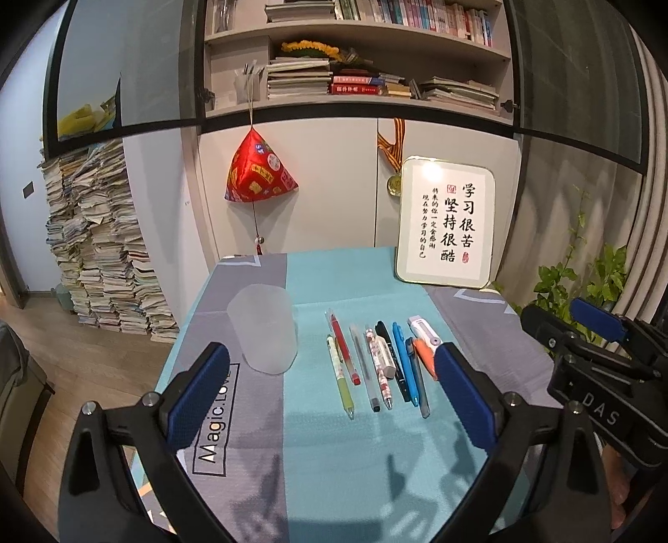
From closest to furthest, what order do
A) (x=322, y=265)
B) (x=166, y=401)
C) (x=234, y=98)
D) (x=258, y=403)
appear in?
(x=166, y=401) < (x=258, y=403) < (x=322, y=265) < (x=234, y=98)

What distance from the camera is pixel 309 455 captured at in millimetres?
212

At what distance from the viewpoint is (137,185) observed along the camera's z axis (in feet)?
1.90

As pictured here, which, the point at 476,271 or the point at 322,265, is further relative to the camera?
the point at 322,265

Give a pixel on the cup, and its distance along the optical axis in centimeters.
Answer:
[264,330], 26.3 centimeters

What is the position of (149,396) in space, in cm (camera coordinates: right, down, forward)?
(-6.4, 4.2, 6.3)

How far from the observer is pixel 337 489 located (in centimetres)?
17.8

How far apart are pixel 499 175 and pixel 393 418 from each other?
0.84 meters

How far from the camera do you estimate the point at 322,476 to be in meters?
0.19

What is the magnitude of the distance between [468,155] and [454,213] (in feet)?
1.30

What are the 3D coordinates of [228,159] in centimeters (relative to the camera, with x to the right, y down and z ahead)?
(-30.4, -32.3, 63.6)

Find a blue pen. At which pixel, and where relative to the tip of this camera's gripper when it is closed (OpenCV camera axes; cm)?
(404, 361), offset (9.0, 8.1, 18.1)

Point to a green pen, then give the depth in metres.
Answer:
(342, 382), 0.290 metres

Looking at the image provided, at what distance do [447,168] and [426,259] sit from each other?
0.601 ft

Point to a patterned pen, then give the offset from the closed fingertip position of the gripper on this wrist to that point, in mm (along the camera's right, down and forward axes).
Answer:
(382, 376), offset (58, 92, 160)

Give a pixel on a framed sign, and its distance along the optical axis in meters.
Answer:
(446, 224), 0.444 meters

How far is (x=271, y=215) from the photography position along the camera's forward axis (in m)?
0.74

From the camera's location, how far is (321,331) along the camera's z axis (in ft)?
1.22

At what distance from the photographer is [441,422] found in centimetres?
23.4

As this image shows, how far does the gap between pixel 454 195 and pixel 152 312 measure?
3.924ft

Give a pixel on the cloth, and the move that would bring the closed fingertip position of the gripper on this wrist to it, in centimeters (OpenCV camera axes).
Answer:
(317,460), offset (-1.8, 15.4, 7.7)

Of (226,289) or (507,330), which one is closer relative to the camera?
(507,330)

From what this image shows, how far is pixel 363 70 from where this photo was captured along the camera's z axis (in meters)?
0.66
